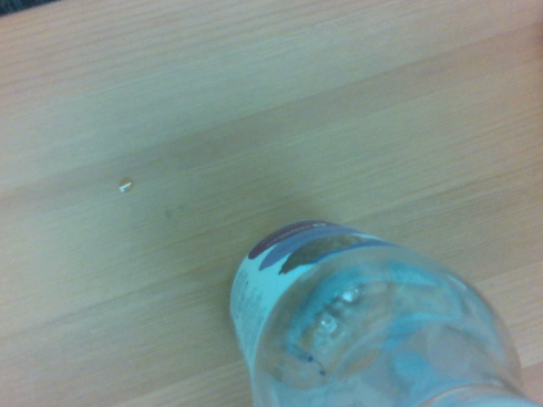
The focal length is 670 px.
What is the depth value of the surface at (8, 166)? Somewhere near 270 millimetres.
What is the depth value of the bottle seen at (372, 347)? Somewhere near 147 millimetres.
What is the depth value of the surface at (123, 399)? Somewhere near 283 millimetres.
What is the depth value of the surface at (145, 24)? Somewhere near 275 millimetres.
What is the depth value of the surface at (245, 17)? Somewhere near 281 millimetres.
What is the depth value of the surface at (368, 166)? Somewhere near 292 millimetres.
